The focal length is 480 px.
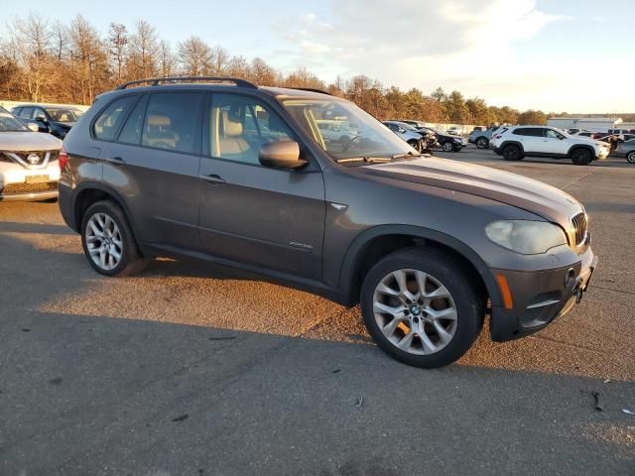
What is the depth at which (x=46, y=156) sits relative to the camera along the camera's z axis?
24.8 feet

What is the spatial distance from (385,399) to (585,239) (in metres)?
1.87

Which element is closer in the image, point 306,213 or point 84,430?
point 84,430

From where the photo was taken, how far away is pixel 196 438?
241 cm

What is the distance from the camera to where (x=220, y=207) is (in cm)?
379

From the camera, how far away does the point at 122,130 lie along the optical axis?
178 inches

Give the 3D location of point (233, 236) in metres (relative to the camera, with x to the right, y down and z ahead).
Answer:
(-0.65, -0.01, 3.76)

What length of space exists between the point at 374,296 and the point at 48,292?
117 inches

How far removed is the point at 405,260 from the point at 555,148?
76.1 feet

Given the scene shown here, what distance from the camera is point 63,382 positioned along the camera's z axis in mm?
2893

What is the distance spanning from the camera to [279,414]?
2635mm

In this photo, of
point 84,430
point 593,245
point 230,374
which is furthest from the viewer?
point 593,245

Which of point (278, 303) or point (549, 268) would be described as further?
point (278, 303)

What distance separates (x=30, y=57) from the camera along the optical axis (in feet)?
137

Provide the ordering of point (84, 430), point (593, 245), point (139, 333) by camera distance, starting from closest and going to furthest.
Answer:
point (84, 430)
point (139, 333)
point (593, 245)

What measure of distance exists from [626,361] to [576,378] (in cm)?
51

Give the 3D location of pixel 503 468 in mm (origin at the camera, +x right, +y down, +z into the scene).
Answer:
(864, 1071, 2244)

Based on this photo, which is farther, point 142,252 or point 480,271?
point 142,252

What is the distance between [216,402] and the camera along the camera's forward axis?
2727mm

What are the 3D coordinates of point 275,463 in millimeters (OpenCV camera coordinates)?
(-196, 1051, 2250)

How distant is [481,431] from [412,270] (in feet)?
3.28

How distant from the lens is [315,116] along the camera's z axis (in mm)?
3834

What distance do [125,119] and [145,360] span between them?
2.43 meters
